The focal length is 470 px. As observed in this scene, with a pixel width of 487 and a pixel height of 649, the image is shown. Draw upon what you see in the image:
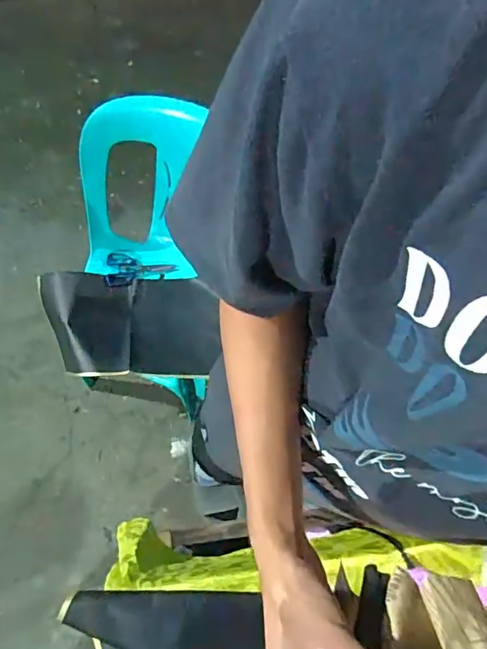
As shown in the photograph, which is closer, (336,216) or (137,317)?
(336,216)

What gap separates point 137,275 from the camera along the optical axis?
1196 millimetres

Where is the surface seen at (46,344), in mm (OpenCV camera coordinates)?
(-686, 67, 1550)

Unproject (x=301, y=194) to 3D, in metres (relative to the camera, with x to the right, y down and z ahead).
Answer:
(0.025, -0.061, 0.226)

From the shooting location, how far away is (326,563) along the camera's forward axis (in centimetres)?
67.8

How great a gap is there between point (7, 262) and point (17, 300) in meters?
0.163

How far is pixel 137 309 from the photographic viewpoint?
1.186 meters

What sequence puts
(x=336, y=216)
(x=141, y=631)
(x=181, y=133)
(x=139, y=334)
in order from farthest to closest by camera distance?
(x=139, y=334), (x=181, y=133), (x=141, y=631), (x=336, y=216)

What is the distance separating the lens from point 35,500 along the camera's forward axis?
4.662ft

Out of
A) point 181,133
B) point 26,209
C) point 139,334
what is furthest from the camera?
point 26,209

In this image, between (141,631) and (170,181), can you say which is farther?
(170,181)

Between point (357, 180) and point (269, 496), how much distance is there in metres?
0.272

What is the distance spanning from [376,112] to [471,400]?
148 millimetres

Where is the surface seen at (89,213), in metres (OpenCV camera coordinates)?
(-0.374, -0.267, 1.088)

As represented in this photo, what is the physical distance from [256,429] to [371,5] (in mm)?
310

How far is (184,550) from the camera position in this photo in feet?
4.140

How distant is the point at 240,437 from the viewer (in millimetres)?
397

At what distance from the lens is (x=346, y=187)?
0.203 m

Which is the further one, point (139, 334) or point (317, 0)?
point (139, 334)

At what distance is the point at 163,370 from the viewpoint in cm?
115.5

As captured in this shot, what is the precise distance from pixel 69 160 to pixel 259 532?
1936 millimetres

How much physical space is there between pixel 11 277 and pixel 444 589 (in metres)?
1.676

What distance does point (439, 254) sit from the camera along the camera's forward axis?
20.0cm
